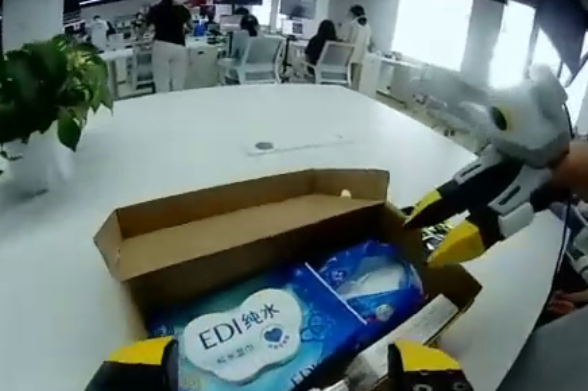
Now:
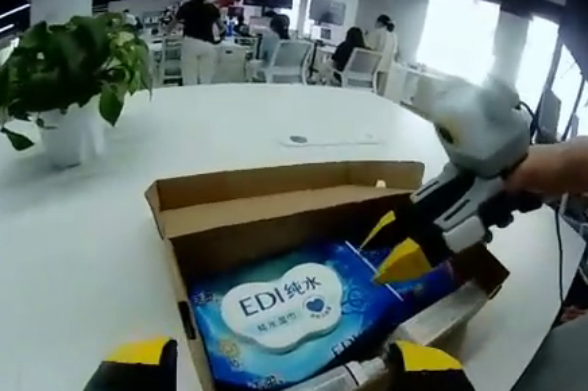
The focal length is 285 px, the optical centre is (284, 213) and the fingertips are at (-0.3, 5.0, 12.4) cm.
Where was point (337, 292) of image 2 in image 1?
[296, 318]
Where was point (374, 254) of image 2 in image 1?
[336, 275]
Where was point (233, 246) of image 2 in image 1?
[191, 275]
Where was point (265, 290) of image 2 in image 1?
[223, 321]
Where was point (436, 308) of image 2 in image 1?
[404, 327]
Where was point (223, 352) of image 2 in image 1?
[185, 386]
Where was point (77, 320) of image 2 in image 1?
[47, 356]
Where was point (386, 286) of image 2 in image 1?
[349, 309]
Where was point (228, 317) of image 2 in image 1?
[189, 351]
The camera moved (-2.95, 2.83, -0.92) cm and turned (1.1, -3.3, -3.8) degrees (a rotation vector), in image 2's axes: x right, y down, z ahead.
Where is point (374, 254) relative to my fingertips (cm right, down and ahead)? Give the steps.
In image 1: (336, 275)
Lens distortion: small
Corrected for the turn = (336, 275) rotated by (-1.1, 3.3, 3.8) degrees = (349, 285)
Disparity in y = 285 - 254 = 31 px
Pixels from centre = 285 - 213 = 72 px
Depth = (focal length * move down - pixels from centre * move ahead) / disparity = (285 * 2.83 - 72 * (-0.92)) / 31 = (806.55 - (-66.24)) / 31 = 872.79 / 31 = 28.2 cm
Right of the camera: about 9.2 cm
Down from the camera: about 4.2 cm
Offset = (right, down, depth) - fingertips = (9.2, 4.2, 28.2) - (-0.3, 5.0, 12.4) = (9.5, -0.8, 15.8) cm
Would the fingertips close on that exact spot? no
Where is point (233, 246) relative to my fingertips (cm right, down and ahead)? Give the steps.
In image 1: (191, 275)
Lens distortion: too large to triangulate
Depth by eye: about 24.2 cm
Right of the camera = (x - centre x) * depth / focal length = (233 - 284) * 24.2 / 285 = -4.3 cm
Down from the camera = (y - centre y) * depth / focal length = (246 - 213) * 24.2 / 285 = 2.8 cm
Offset = (right, down, depth) - fingertips = (-4.3, 2.8, 24.2) - (-0.3, 5.0, 12.4) = (-4.0, -2.2, 11.8) cm
Would the fingertips close on that exact spot? no
